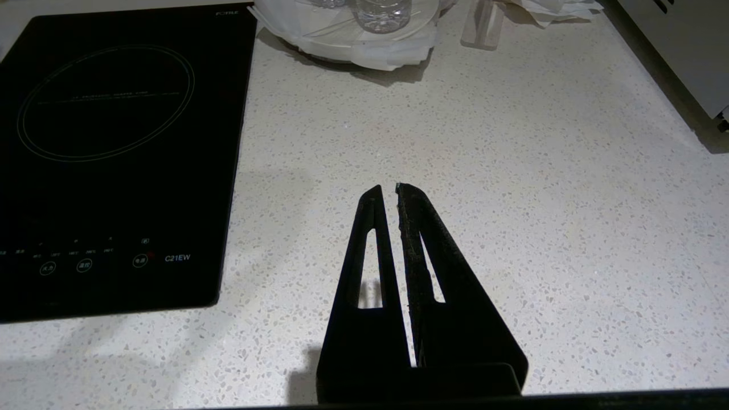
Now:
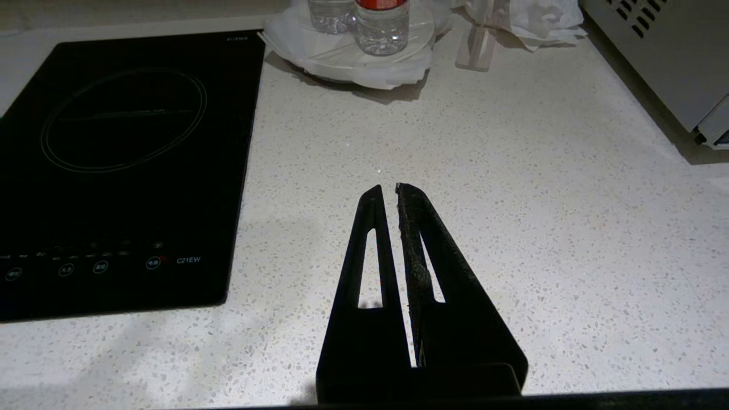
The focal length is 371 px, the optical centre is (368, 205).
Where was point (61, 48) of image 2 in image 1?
[37, 22]
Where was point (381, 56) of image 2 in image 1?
[382, 33]
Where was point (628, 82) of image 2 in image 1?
[646, 62]
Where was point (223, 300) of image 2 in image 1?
[215, 301]
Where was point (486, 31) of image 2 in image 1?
[495, 5]
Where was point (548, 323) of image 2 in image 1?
[556, 325]
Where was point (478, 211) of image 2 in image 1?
[484, 204]
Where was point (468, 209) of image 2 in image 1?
[473, 202]
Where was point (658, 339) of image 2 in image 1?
[672, 343]
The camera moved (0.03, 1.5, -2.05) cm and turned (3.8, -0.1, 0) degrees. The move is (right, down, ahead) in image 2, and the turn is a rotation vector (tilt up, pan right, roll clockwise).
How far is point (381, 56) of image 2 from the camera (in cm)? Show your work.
In image 1: (382, 33)
Lens distortion: small
Without the rotation = (382, 33) rotated by (-3.8, 0.1, 0) degrees = (382, 62)
Disparity in y = 62 - 56 = 6 px, too small to triangulate
Depth ≈ 44.7 cm
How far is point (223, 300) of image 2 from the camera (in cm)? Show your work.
In image 1: (215, 301)
Lens distortion: small
Without the rotation = (215, 301) rotated by (-3.8, 0.1, 0) degrees = (213, 328)
Disparity in y = 328 - 300 = 28 px
Pixels from centre = 328 - 205 = 123 px
Depth = (focal length · move down - pixels from centre · move ahead) / disparity = (371 · 1.5 - 123 · (-2.05)) / 28 = (556.5 - (-252.15)) / 28 = 808.65 / 28 = 28.9 cm
